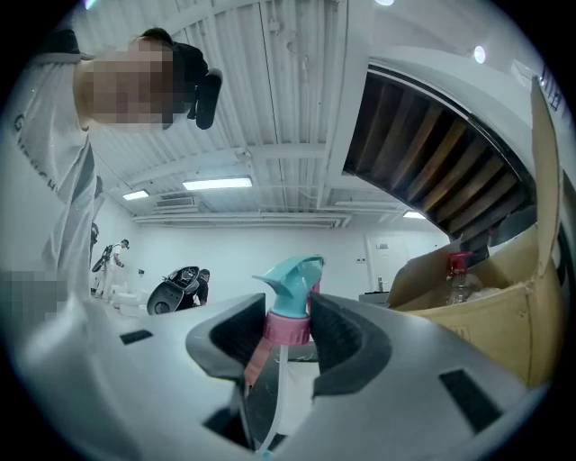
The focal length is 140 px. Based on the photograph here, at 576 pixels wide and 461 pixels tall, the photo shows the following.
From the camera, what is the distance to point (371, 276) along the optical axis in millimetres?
2208

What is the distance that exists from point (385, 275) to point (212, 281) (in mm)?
3362

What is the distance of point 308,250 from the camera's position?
8.387 ft

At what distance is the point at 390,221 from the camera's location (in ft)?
8.42

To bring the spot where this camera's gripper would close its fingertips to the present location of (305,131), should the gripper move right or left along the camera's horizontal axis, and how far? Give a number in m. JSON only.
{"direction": "right", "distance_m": 0.215}

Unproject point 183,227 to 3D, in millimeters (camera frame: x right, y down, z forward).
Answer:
(-2719, -41, 3006)

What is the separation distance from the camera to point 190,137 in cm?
142.0

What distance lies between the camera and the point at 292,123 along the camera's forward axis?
53.34 inches

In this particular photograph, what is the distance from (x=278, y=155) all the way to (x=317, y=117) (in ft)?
2.08

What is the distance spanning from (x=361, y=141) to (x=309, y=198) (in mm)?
1365

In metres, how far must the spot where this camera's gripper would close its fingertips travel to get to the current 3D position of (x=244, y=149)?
1.66

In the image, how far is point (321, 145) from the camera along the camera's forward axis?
5.044 feet

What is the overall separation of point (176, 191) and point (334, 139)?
285.1 cm

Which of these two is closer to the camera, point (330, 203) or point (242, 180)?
point (242, 180)

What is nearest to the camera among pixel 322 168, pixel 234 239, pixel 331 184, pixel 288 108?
pixel 288 108

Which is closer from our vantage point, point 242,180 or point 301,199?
point 242,180

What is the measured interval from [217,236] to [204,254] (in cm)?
48.4

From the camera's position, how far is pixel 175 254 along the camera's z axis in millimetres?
2702

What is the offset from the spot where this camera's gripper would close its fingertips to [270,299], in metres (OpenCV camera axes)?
(-0.308, 1.189, 2.122)

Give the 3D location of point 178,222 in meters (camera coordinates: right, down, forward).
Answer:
(-2.924, -0.162, 3.051)

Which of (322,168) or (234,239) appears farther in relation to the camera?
(234,239)

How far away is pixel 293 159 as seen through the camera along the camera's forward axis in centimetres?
181.4

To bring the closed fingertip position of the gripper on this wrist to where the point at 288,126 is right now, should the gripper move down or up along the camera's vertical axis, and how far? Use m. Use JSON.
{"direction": "up", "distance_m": 1.266}

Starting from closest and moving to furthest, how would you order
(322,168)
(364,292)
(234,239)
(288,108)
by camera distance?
(288,108) < (322,168) < (364,292) < (234,239)

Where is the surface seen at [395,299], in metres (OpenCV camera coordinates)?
(0.406, 0.267, 0.402)

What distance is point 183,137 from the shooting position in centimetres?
140.0

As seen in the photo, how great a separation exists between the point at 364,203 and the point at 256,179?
1.81 m
